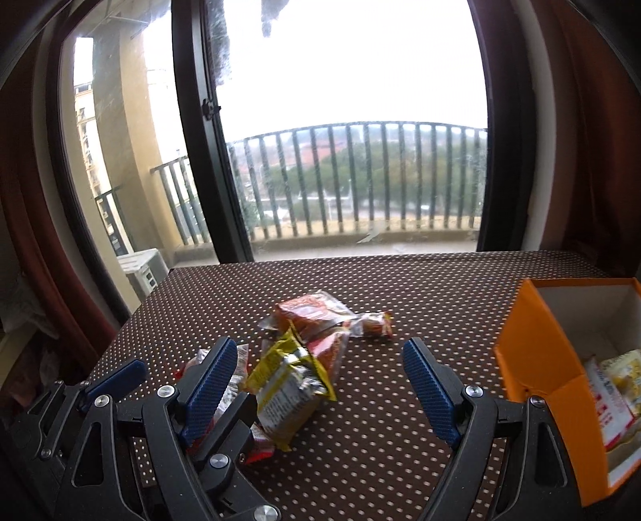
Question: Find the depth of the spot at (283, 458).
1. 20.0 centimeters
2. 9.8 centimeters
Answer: 1

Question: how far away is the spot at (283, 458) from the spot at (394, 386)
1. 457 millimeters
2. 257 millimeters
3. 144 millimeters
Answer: 3

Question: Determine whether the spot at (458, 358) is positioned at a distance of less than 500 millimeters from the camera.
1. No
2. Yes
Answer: 2

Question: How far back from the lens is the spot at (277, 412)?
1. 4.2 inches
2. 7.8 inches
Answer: 2

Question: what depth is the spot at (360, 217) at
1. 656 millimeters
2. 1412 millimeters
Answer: 1

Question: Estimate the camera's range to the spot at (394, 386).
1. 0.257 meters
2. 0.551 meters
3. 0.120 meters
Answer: 1

